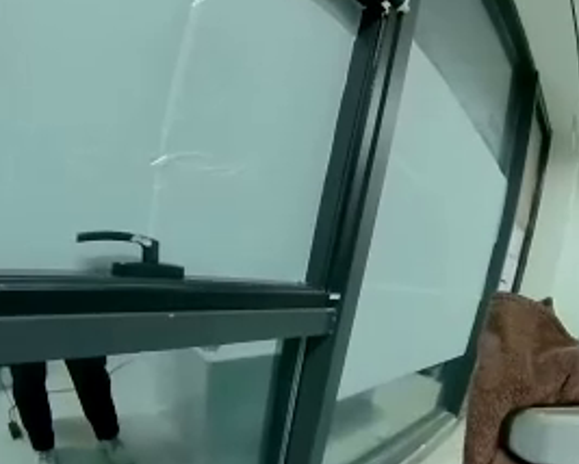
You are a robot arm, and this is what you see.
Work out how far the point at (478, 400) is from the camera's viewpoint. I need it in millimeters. ~129 mm
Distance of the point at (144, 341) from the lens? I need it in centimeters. ~48.8 cm
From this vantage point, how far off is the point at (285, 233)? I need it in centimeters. ~76.4 cm
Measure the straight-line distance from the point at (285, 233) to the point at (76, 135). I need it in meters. ~0.450 m
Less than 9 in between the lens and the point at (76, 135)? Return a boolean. false
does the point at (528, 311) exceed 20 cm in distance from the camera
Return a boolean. false
